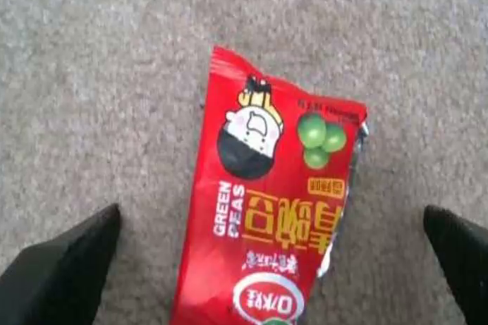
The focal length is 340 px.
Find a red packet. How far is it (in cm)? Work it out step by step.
Pixel: (278, 143)
Endpoints: (191, 198), (335, 227)
Size in pixels = √((335 - 191)² + (227 - 198)²) = 147 px
Real size ≈ 4.4 cm
Distance = focal length × real size / size in pixels = 340 × 4.4 / 147 = 10.2 cm
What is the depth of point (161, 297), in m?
0.111
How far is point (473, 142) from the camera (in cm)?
13.1
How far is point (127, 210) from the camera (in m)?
0.116
